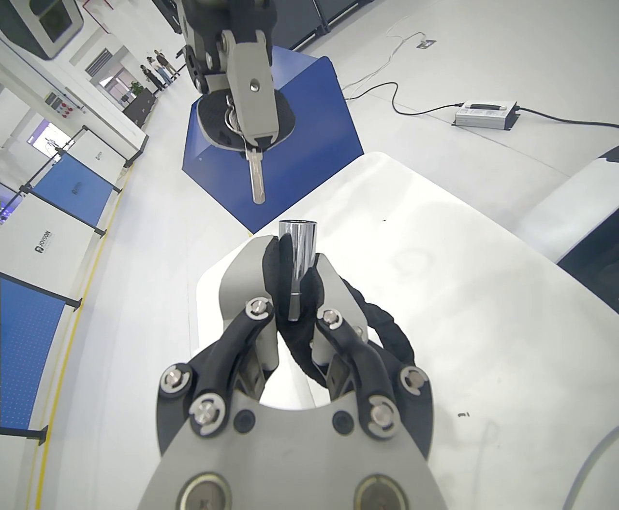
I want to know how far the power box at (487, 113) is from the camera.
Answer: around 110.0 centimeters
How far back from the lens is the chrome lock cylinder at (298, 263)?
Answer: around 11.2 centimeters
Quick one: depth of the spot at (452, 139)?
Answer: around 122.7 centimeters
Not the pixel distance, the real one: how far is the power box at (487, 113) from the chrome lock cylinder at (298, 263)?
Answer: around 157.3 centimeters
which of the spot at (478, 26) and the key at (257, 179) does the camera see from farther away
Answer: the spot at (478, 26)
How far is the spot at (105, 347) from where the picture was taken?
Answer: around 191.7 centimeters
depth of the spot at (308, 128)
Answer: around 55.2 centimeters
